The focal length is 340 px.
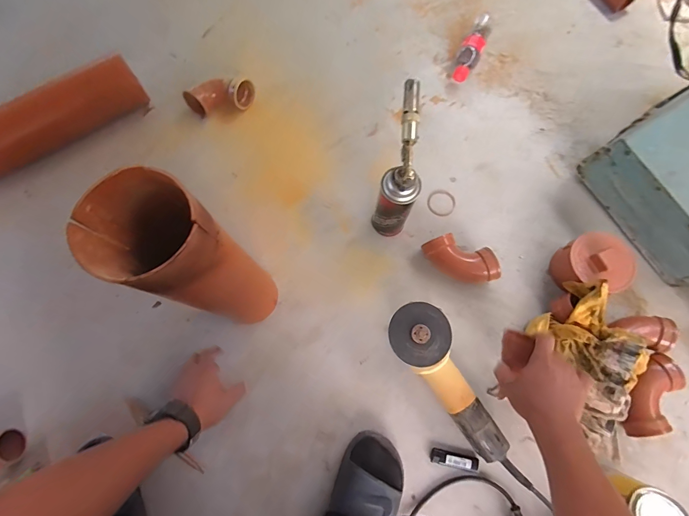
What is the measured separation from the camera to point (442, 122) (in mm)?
753

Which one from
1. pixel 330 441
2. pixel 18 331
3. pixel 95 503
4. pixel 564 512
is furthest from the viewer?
pixel 18 331

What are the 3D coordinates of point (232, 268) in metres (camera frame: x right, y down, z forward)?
(-0.123, 0.012, 0.371)

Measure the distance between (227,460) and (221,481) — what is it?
31 mm

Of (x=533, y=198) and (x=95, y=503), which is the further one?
(x=533, y=198)

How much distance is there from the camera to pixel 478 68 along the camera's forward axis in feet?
2.576

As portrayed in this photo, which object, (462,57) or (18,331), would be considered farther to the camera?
(462,57)

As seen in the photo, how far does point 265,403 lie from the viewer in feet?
1.919

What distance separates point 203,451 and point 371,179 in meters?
0.576

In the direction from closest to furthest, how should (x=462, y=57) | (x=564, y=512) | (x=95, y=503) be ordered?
1. (x=95, y=503)
2. (x=564, y=512)
3. (x=462, y=57)

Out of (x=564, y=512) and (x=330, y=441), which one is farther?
(x=330, y=441)

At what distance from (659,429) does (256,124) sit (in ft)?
2.968

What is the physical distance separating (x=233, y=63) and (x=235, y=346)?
615 millimetres

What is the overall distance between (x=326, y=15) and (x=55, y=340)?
895mm

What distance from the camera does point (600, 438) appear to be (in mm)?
576

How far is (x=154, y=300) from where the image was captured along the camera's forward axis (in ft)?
2.072

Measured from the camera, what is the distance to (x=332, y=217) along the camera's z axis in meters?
0.690

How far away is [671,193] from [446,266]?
38.7 cm

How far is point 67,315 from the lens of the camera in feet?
2.108

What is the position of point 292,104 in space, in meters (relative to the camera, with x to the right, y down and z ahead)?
(-0.113, -0.334, 0.739)

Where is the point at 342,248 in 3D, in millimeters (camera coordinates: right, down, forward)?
(-4, -19, 668)

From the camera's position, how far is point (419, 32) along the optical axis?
807 mm

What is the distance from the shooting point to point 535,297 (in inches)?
25.58
